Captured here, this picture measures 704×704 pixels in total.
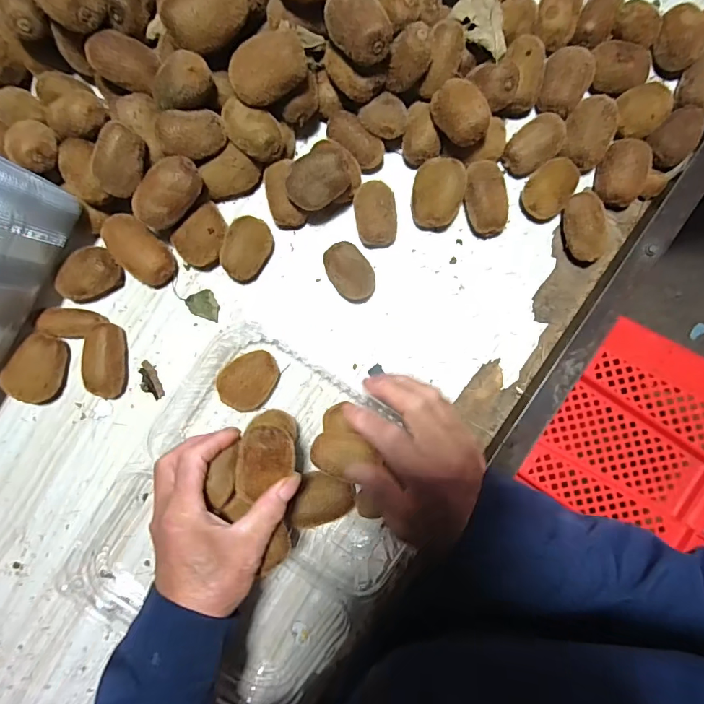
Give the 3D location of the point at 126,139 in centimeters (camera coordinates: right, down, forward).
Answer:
(-20.0, -18.9, 40.2)

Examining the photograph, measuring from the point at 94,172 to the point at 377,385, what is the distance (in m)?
0.32

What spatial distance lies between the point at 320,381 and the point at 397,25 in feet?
1.12

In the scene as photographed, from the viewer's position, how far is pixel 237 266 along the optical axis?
0.45m

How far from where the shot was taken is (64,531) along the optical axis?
49.3cm

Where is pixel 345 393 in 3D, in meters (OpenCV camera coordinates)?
(-0.006, 0.045, 0.481)

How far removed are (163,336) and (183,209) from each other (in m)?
0.14

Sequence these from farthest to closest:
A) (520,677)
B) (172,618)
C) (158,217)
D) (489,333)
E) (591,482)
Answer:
(591,482) > (489,333) > (158,217) > (172,618) > (520,677)

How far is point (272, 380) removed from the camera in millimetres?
456

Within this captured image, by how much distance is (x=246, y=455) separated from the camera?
34.9 cm

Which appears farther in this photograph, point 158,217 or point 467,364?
point 467,364

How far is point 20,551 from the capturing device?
500mm

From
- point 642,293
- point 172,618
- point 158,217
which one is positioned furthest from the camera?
point 642,293

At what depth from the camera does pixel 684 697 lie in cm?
18.5

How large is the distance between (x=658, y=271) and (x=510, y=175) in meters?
1.09

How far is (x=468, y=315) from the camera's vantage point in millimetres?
481

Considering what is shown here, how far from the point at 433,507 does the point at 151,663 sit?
0.696 feet

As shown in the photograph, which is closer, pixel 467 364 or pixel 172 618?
pixel 172 618

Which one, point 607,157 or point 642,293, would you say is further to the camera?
point 642,293

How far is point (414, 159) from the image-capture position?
46.1cm

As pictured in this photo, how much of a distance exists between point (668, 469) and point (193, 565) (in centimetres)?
72.0

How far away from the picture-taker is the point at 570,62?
1.444ft

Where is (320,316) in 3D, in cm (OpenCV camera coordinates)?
(-3.3, -3.8, 48.1)
